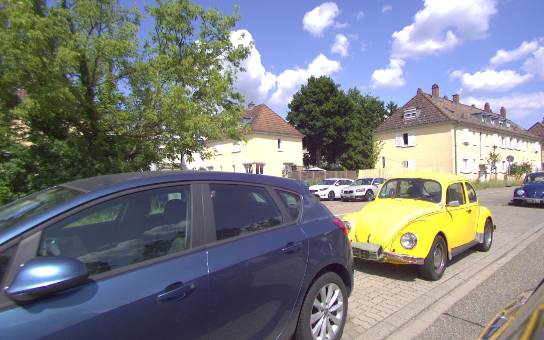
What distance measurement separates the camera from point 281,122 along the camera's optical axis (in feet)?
120

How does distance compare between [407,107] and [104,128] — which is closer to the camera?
[104,128]

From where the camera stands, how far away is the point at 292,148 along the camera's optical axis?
3636 cm

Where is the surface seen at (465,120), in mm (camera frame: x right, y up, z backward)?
(18814, 4659, -29254)

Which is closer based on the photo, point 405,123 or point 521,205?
point 521,205

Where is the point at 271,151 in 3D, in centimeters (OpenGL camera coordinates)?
(-5, 202, -3419)

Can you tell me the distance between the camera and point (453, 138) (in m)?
28.9

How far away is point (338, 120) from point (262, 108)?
9821mm

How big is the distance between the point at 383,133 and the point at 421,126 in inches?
174

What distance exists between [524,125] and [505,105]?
4165mm

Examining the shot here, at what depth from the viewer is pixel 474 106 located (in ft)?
134

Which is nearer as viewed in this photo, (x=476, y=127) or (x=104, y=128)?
(x=104, y=128)

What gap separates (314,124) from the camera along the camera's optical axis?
3688 centimetres

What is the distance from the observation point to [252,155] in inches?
1294

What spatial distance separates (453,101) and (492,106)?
1143cm

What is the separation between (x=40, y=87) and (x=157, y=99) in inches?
131

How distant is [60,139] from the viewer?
10426 millimetres

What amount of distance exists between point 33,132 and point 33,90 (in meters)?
7.36

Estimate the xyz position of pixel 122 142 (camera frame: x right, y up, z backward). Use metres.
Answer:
(-5.71, 1.00, -11.25)

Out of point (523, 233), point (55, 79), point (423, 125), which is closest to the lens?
point (55, 79)

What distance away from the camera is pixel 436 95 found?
33.9 metres

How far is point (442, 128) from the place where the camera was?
97.2 feet

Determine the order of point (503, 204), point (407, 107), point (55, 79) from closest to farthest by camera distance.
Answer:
point (55, 79)
point (503, 204)
point (407, 107)
